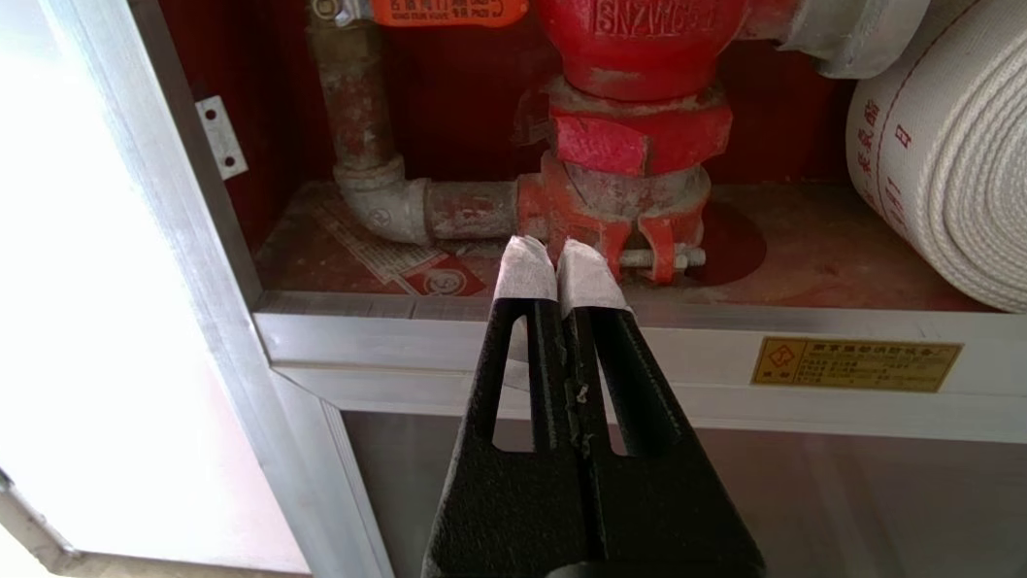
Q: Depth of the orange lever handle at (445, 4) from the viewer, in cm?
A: 27.4 cm
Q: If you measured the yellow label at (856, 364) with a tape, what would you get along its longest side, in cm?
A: 9.2 cm
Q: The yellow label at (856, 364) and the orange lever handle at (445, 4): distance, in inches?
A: 10.3 in
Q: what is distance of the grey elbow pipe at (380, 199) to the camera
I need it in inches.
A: 14.6 in
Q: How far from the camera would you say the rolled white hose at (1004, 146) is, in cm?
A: 27.7 cm
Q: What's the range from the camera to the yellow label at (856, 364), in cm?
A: 31.3 cm
